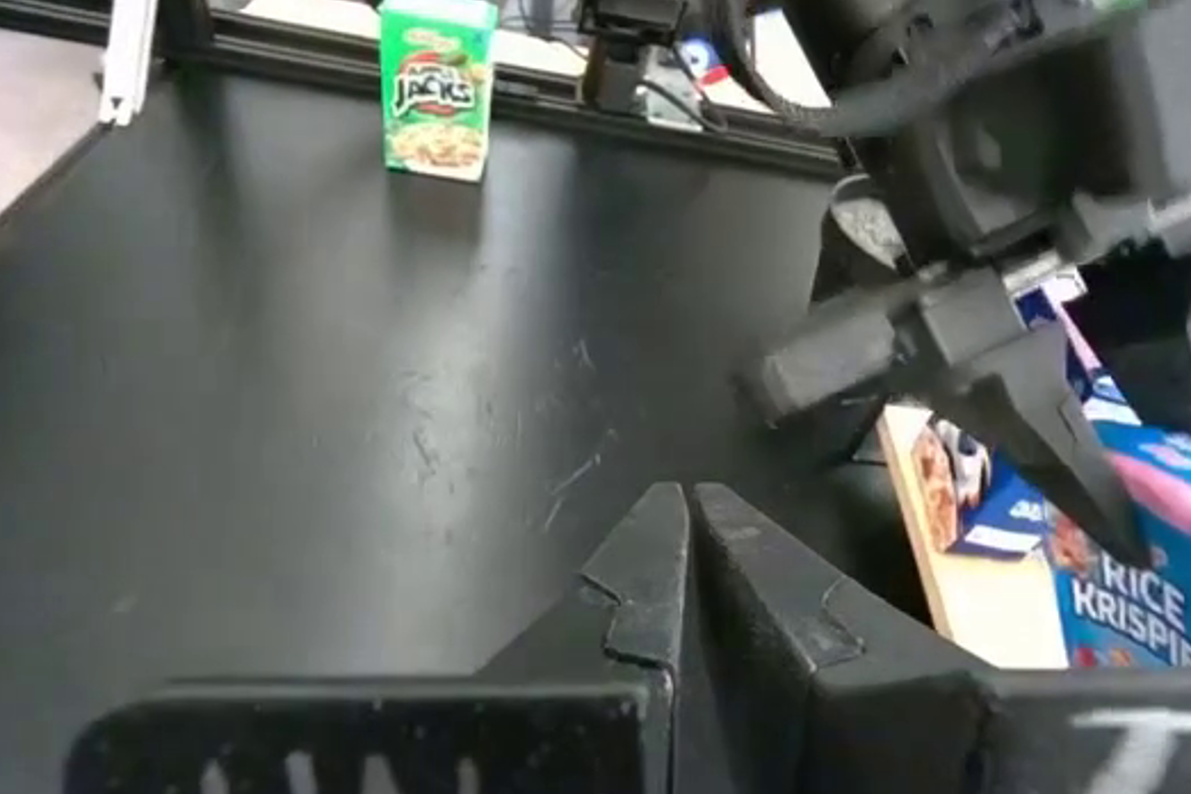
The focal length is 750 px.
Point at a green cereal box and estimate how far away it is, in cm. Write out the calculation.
Position in the image: (436, 37)
Edges: (381, 80), (491, 88)
Span in pixels = √((491 − 381)² + (88 − 80)²) = 110 px
Real span ≈ 7.8 cm
Distance from the camera = focal length × real span ÷ span in pixels = 750 × 7.8 ÷ 110 = 53.2 cm
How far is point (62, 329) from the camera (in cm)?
40.4
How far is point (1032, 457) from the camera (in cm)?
19.5
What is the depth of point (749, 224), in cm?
62.1
